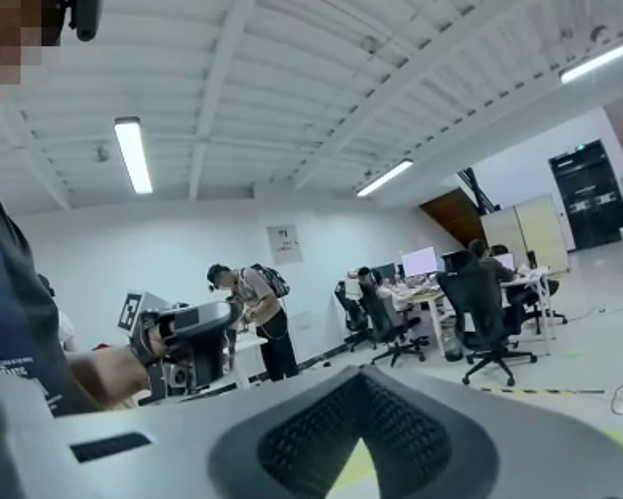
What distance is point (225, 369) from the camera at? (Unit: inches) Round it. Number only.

12

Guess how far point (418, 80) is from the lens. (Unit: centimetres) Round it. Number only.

180

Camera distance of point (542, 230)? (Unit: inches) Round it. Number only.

149

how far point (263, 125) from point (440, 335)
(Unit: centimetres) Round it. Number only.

310

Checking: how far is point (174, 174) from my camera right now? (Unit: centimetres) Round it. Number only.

309

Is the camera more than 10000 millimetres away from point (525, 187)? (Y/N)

N.

